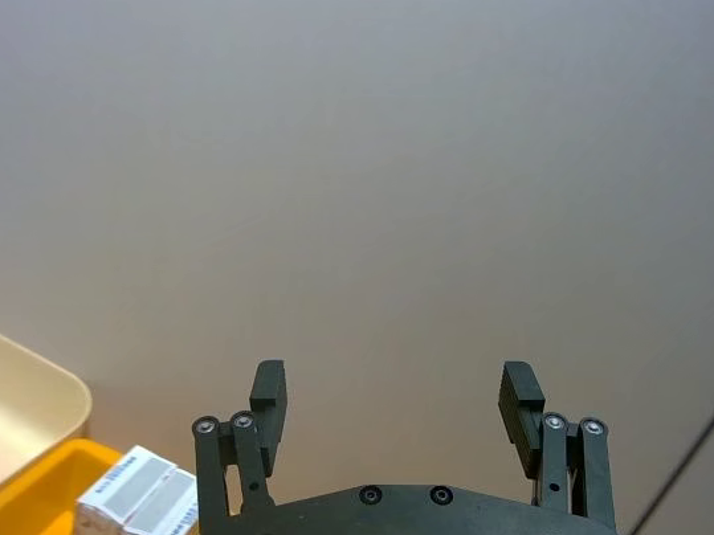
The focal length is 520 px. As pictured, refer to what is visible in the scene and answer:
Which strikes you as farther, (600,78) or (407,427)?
(407,427)

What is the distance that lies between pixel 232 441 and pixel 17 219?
1.275 ft

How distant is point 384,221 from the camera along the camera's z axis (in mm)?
341

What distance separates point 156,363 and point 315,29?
287 mm

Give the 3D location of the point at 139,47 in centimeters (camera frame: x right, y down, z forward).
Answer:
(-14.9, -15.2, 35.8)

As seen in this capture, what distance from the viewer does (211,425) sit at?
14.6 cm

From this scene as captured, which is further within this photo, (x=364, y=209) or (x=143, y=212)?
(x=143, y=212)

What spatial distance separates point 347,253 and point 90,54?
0.23 m

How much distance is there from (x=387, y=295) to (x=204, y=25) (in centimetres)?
21.5

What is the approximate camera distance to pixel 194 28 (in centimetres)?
34.3

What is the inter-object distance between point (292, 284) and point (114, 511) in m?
0.18

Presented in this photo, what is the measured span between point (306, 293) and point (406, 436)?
0.13m

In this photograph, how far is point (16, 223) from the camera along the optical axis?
434 millimetres

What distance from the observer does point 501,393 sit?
0.17 m

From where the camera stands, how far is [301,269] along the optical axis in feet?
1.21

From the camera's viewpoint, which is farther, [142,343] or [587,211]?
[142,343]

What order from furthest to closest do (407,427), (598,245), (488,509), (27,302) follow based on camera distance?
(27,302), (407,427), (598,245), (488,509)

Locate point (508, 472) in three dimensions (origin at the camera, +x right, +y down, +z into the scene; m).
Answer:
(0.107, 0.145, 0.363)

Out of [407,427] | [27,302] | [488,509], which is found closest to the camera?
[488,509]

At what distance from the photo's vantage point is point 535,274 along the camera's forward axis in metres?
0.32

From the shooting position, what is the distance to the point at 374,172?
1.097 feet

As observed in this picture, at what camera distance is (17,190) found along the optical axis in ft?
1.39

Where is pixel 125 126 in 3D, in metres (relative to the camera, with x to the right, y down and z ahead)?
(-0.168, -0.102, 0.378)
